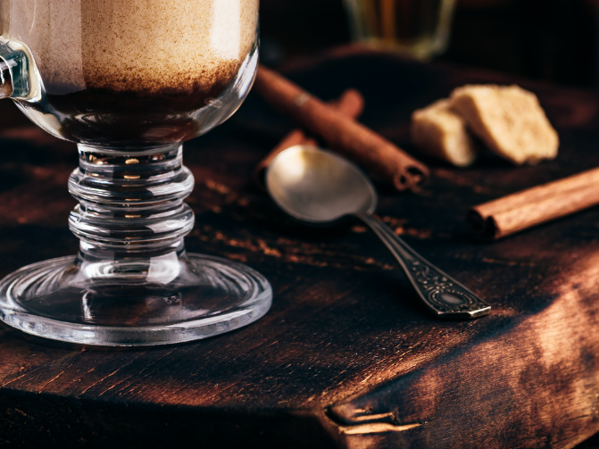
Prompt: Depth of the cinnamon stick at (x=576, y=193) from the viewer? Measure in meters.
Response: The depth is 0.518 meters.

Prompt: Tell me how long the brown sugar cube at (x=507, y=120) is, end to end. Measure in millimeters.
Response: It's about 33 millimeters long.

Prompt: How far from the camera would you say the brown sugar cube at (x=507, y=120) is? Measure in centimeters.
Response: Its depth is about 55.9 centimeters.

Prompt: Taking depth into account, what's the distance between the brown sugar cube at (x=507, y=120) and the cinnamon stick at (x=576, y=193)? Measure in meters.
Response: Best guess: 0.046 meters.

